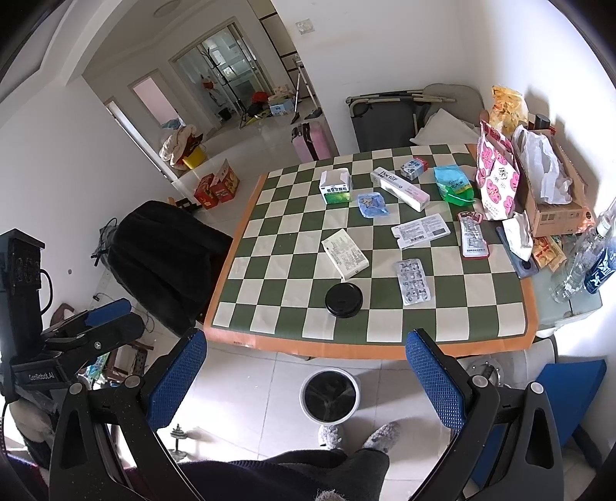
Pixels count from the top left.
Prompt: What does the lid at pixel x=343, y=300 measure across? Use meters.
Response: 0.090

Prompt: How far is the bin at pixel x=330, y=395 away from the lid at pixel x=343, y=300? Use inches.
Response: 29.4

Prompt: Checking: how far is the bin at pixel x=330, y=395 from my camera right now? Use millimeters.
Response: 1031

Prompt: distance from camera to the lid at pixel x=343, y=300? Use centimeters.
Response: 54.5

